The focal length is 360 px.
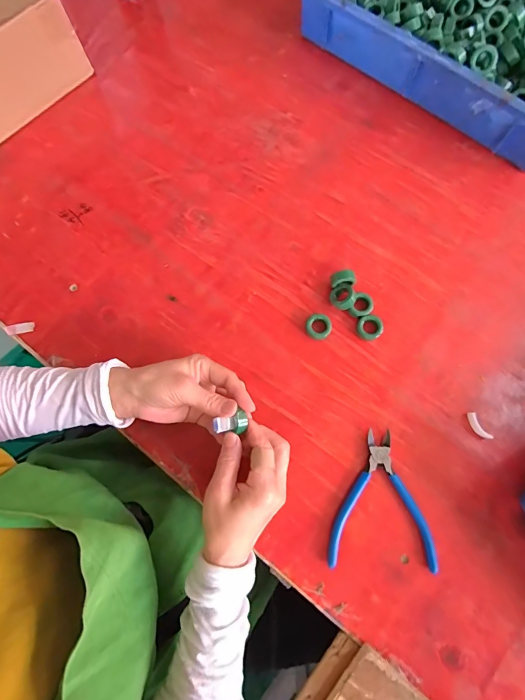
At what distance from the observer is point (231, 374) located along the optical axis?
0.377 meters

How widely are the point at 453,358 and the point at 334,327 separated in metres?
0.147

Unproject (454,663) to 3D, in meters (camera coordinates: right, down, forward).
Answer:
(0.193, 0.315, 0.355)

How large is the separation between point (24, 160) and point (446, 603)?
0.774 metres

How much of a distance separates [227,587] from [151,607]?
9.0cm

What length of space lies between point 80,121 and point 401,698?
31.68 inches

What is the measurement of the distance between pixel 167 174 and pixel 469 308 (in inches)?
17.34

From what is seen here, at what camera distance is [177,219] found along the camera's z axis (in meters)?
0.497

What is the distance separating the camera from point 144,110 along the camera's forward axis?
547mm

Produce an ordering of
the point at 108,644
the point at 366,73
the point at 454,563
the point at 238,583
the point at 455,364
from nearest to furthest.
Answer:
1. the point at 108,644
2. the point at 238,583
3. the point at 454,563
4. the point at 455,364
5. the point at 366,73

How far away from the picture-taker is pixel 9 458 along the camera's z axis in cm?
36.5

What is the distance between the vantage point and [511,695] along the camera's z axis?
0.348m

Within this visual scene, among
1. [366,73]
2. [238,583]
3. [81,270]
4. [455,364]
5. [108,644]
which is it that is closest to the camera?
[108,644]

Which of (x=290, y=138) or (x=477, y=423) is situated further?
(x=290, y=138)

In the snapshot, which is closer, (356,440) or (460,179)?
(356,440)

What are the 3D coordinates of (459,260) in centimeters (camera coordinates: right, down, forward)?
(25.2, -11.4, 46.0)

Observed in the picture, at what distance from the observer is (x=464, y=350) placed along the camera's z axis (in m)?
0.432

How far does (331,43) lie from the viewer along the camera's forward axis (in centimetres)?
53.1

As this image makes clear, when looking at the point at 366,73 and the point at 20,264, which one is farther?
the point at 366,73

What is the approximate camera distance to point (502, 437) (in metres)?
0.413

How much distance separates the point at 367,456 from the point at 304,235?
29.0cm

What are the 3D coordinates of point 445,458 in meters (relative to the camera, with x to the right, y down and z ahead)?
(0.210, 0.124, 0.408)

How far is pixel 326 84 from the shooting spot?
0.539 meters
